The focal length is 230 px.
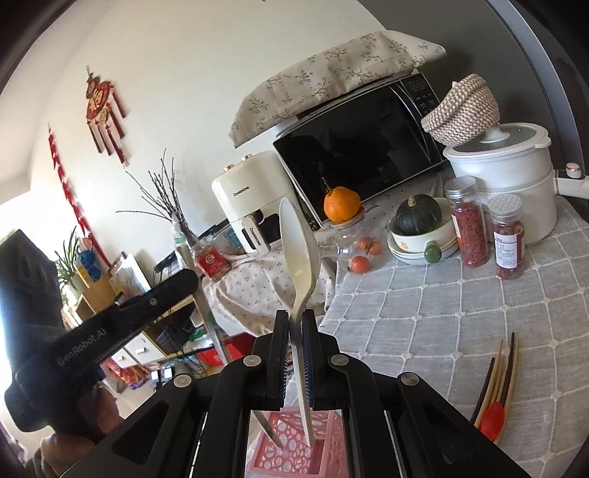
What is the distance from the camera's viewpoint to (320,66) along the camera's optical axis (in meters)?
0.383

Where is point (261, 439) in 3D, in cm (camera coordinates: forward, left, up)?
(16.4, 3.3, -17.3)

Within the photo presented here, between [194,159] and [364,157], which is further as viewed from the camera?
[194,159]

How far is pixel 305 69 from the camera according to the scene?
393 millimetres

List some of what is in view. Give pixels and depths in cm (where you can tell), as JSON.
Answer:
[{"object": "red spoon", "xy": [493, 421]}, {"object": "white plastic spoon", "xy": [299, 250], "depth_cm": 11.9}, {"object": "squash", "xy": [420, 221], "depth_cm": 37.7}, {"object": "grey checked tablecloth", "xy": [460, 313], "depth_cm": 26.2}, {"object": "white pot", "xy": [504, 177]}]

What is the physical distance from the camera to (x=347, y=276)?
1.741 ft

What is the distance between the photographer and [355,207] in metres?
0.449

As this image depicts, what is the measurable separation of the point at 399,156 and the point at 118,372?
2272mm

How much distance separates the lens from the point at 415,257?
38.3 centimetres

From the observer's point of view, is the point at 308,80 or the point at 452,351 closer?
the point at 452,351

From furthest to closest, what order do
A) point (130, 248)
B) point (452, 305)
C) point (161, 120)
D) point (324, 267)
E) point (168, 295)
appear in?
point (130, 248) → point (161, 120) → point (324, 267) → point (452, 305) → point (168, 295)

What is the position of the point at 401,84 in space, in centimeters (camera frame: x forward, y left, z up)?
(38.7, -25.7, 42.6)

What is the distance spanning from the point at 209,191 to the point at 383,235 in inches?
29.24

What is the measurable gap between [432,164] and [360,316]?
427 millimetres

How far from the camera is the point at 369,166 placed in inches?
19.94

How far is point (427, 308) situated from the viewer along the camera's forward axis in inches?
12.27

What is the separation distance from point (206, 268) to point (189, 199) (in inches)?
15.91

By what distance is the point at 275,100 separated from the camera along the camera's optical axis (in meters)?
0.430
